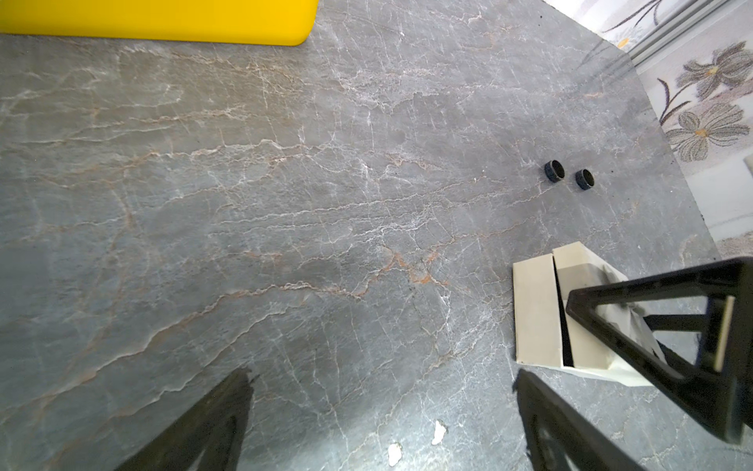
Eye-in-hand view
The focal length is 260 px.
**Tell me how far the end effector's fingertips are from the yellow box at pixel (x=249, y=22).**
That's about 19.3 centimetres.

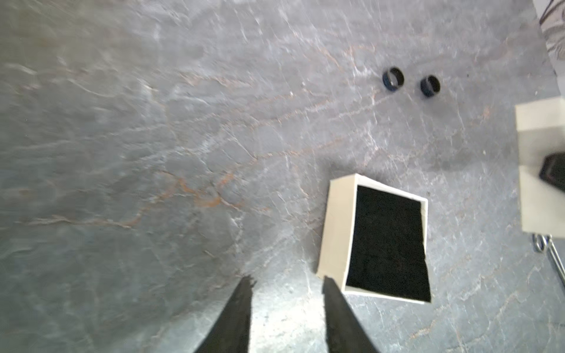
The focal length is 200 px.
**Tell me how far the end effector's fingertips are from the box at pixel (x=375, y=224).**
That's about 8.4 centimetres.

